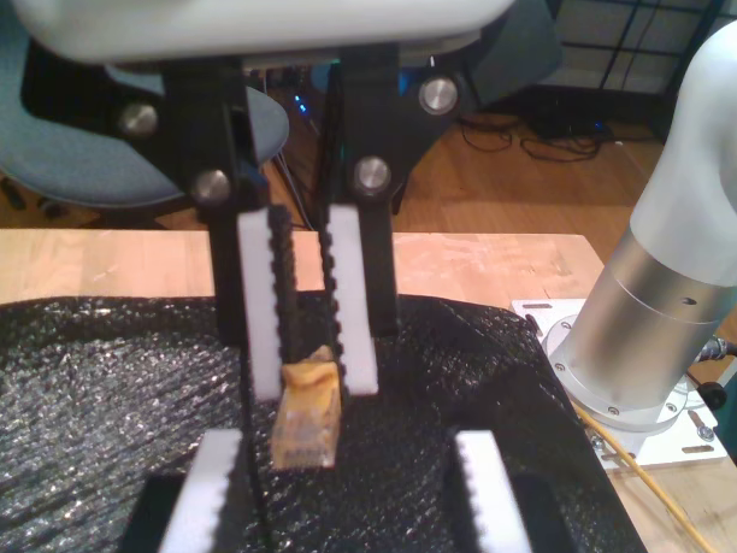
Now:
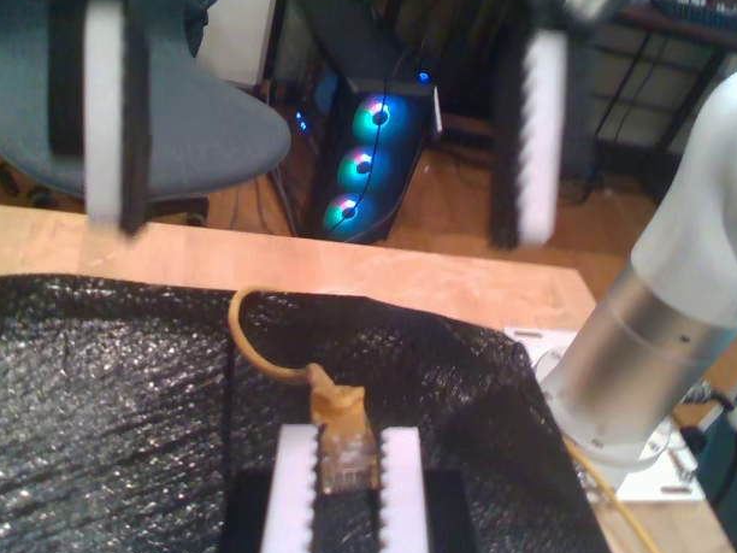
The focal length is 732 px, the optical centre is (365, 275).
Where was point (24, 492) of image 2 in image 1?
[41, 520]
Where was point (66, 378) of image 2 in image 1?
[72, 403]
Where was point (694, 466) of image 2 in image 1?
[714, 424]
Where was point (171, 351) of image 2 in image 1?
[174, 364]
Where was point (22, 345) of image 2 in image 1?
[26, 374]
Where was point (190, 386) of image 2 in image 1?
[195, 398]
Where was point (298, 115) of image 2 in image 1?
[296, 97]
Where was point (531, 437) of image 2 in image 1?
[542, 415]
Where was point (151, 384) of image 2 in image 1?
[156, 401]
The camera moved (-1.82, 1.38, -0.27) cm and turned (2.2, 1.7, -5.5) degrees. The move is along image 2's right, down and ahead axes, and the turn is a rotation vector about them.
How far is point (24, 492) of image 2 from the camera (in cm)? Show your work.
Match in image 1: (41, 520)
Lens distortion: small
With the camera's turn undone = (41, 520) rotated by (-2.2, -1.7, 5.5) degrees = (-14, 521)
Disparity in x = -14 - 24 = -38 px
Pixels from centre = -14 - 365 = -379 px
Depth = (focal length * move right - pixels from centre * move ahead) / disparity = (732 * (-1.82) - (-379) * (-0.27)) / (-38) = (-1332.24 - 102.33) / (-38) = -1434.57 / (-38) = 37.8 cm
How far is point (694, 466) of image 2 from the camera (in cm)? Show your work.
Match in image 1: (714, 424)
Lens distortion: small
With the camera's turn undone = (714, 424) rotated by (-2.2, -1.7, 5.5) degrees = (674, 483)
Disparity in x = 674 - 694 = -20 px
Pixels from centre = 674 - 365 = 309 px
Depth = (focal length * move right - pixels from centre * move ahead) / disparity = (732 * (-1.82) - 309 * (-0.27)) / (-20) = (-1332.24 - (-83.43)) / (-20) = -1248.81 / (-20) = 62.4 cm
